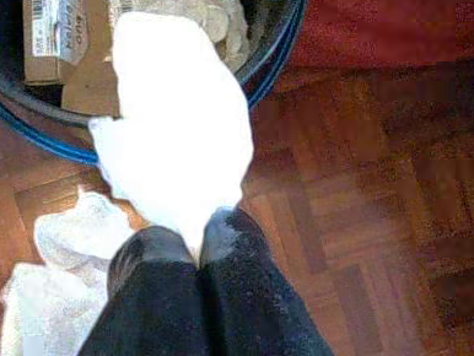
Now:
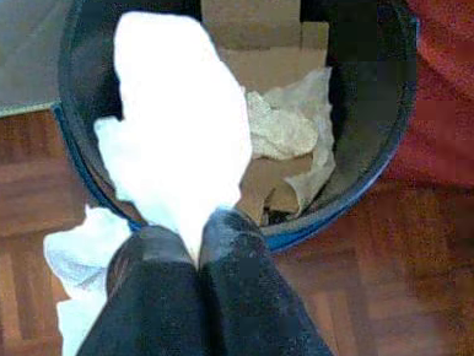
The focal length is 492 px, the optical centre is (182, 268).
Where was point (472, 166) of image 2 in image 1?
[397, 42]
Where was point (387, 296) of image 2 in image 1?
[328, 191]
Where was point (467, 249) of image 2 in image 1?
[402, 133]
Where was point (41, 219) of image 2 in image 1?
out of view
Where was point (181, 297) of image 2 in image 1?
on the gripper
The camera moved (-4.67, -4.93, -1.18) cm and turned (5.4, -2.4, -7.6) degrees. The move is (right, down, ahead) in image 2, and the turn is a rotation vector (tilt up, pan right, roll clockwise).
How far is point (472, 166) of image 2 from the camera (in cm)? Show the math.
Same point in image 1: (397, 42)
Lens distortion: small
Without the rotation = (397, 42) rotated by (-5.4, 2.4, 7.6) degrees = (439, 123)
Shift in y = 123 - 166 = -43 px
Pixels from centre = 123 - 268 = -145 px
Depth = (focal length * move down - pixels from centre * move ahead) / shift = (492 * (-4.93) - (-145) * (-1.18)) / (-43) = (-2425.56 - 171.1) / (-43) = -2596.66 / (-43) = 60.4 cm
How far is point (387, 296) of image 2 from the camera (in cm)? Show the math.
Same point in image 1: (328, 191)
Lens distortion: small
Without the rotation = (328, 191) rotated by (-5.4, 2.4, 7.6) degrees = (355, 258)
Shift in y = 258 - 296 = -38 px
Pixels from centre = 258 - 268 = -10 px
Depth = (focal length * move down - pixels from centre * move ahead) / shift = (492 * (-4.93) - (-10) * (-1.18)) / (-38) = (-2425.56 - 11.8) / (-38) = -2437.36 / (-38) = 64.1 cm
